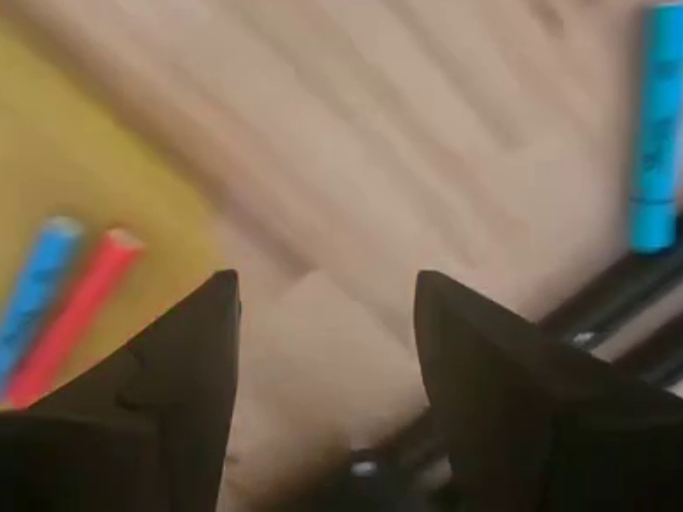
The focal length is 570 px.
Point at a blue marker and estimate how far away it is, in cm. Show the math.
Position in the image: (671, 18)
Opposite edges: (646, 253), (674, 4)
Apparent size = sqrt((674 - 646)^2 + (253 - 4)^2) = 251 px
Actual size ≈ 12.0 cm
Depth = focal length * actual size / apparent size = 570 * 12.0 / 251 = 27.3 cm
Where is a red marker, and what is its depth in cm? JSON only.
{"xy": [118, 248], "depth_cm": 27.6}
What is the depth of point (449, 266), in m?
0.304
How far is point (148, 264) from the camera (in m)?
0.298
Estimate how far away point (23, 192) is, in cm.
28.2
